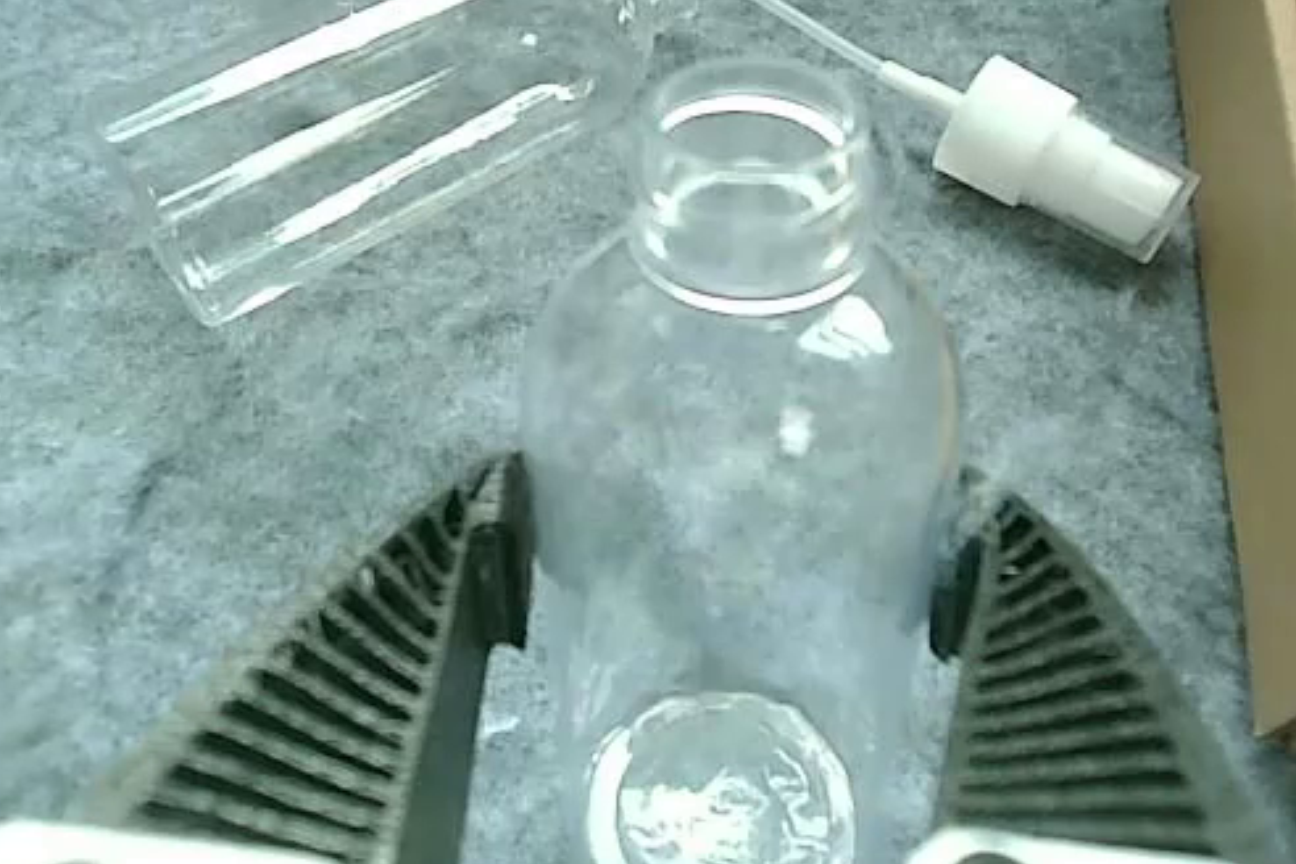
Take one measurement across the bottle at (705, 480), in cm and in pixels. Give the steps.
Real span ≈ 4.2 cm
Edge pixels: (533, 480), (952, 480)
Span in the image = 952 − 533 = 419 px
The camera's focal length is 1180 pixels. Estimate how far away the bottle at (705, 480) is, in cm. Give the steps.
Distance from the camera = focal length × real span / span in the image = 1180 × 4.2 / 419 = 11.8 cm
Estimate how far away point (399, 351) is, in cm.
20.9
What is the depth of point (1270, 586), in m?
0.172
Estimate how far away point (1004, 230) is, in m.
0.221
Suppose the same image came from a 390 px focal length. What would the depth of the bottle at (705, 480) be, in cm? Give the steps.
Distance from the camera = focal length × real span / span in the image = 390 × 4.2 / 419 = 3.9 cm
